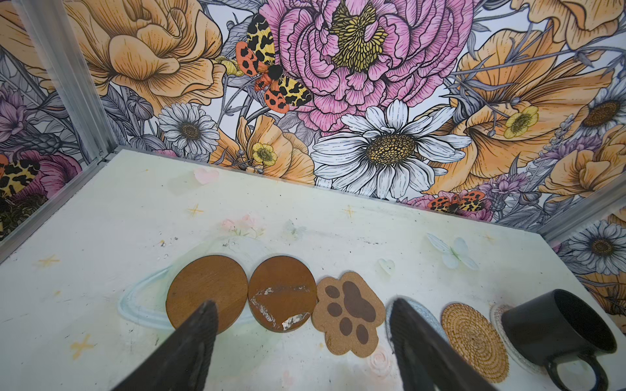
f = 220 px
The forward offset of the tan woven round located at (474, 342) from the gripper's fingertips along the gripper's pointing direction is 15.6 cm.
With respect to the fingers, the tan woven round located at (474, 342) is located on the right.
